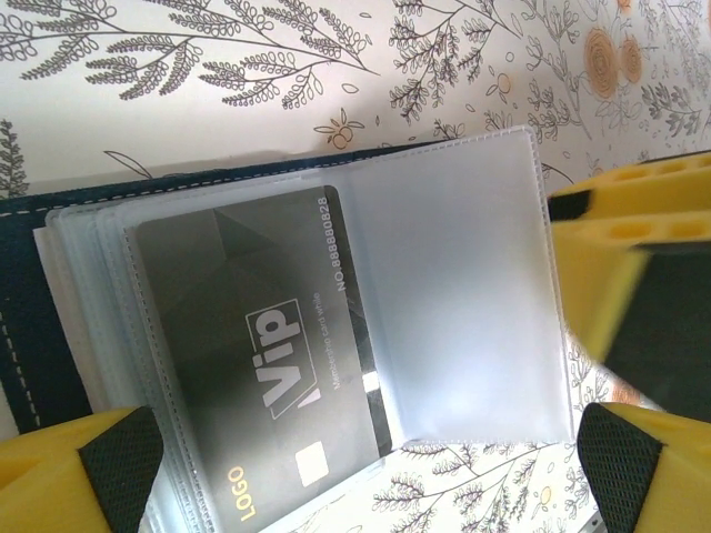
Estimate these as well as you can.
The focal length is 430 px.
the surface at column 79, row 452 or the dark grey VIP credit card at column 262, row 366 in front	The surface at column 79, row 452
closer to viewer the surface at column 399, row 219 vs the surface at column 37, row 394	The surface at column 37, row 394
measured depth of the surface at column 452, row 331	13.3 cm
the surface at column 34, row 411 camera depth	9.5 cm
the surface at column 302, row 222 z distance from camera	12.2 cm
